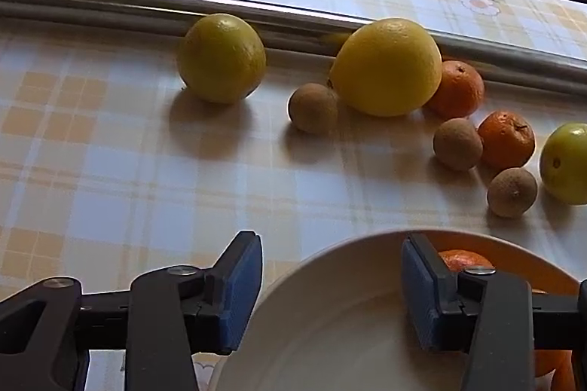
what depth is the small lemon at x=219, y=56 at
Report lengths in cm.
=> 28.4 centimetres
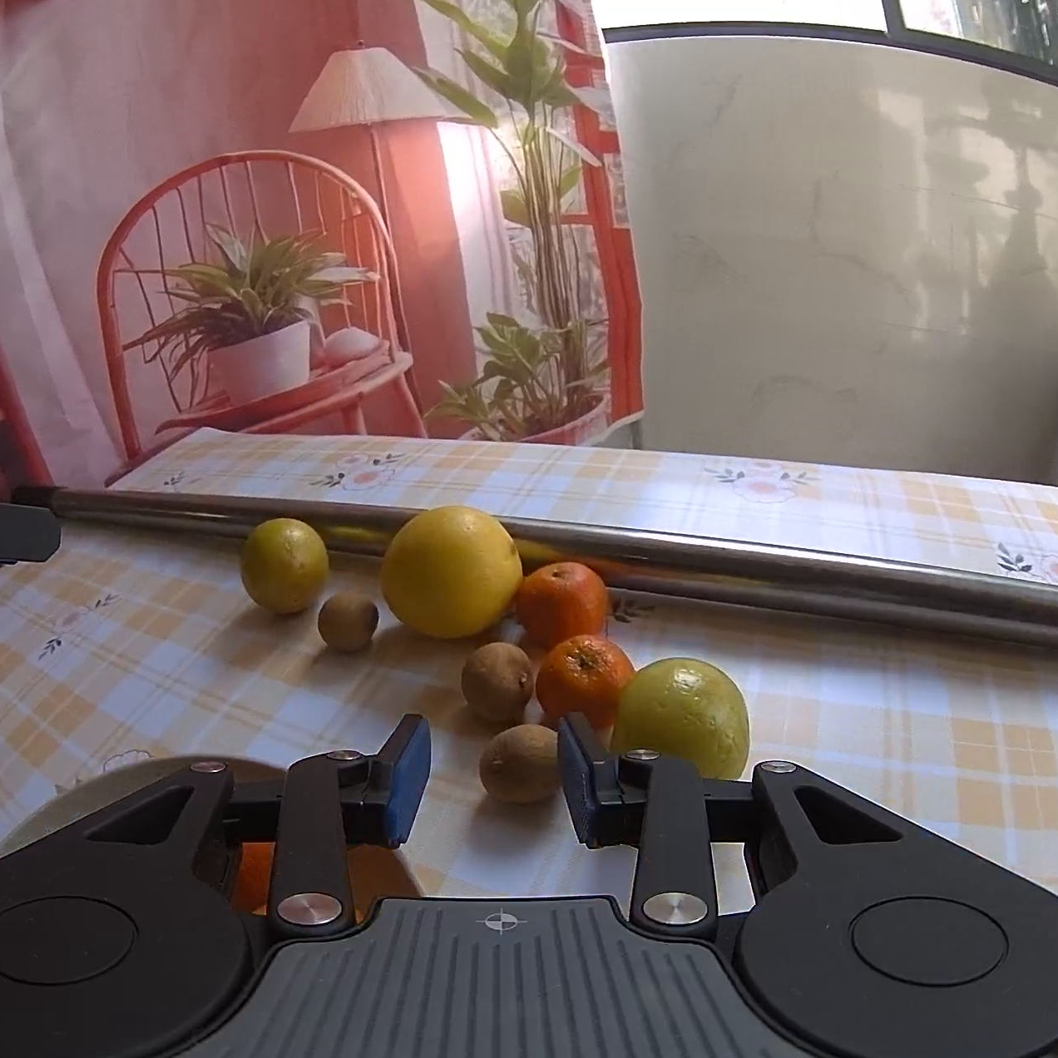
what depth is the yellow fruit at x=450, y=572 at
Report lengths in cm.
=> 24.9 centimetres
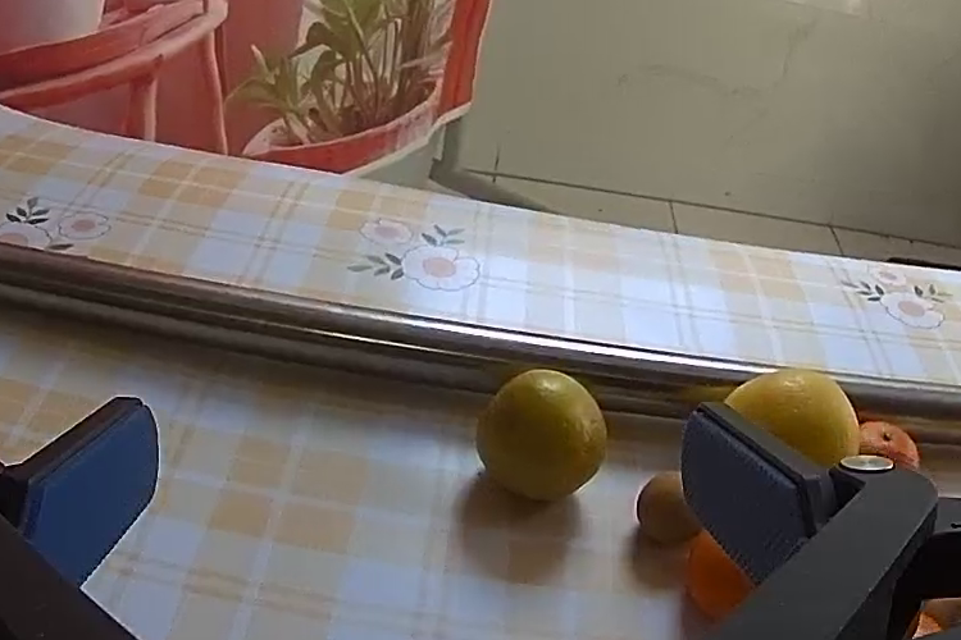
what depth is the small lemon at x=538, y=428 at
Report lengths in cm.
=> 32.9 centimetres
